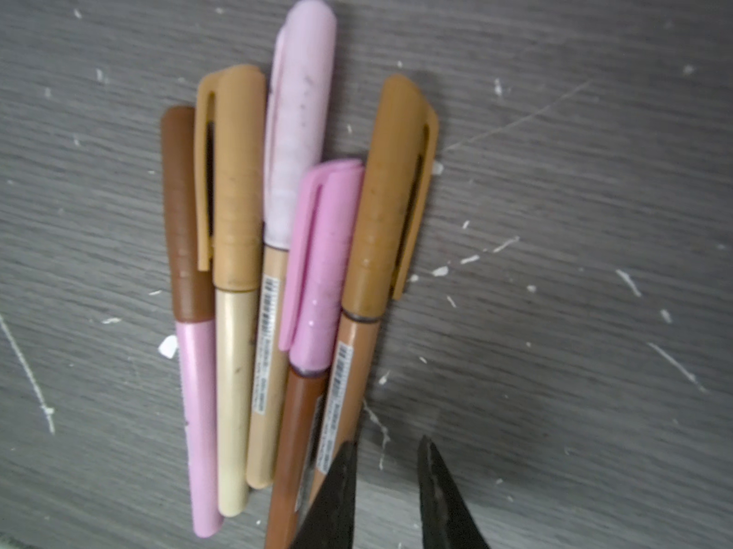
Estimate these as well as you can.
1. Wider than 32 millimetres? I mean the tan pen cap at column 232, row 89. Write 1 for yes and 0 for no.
0
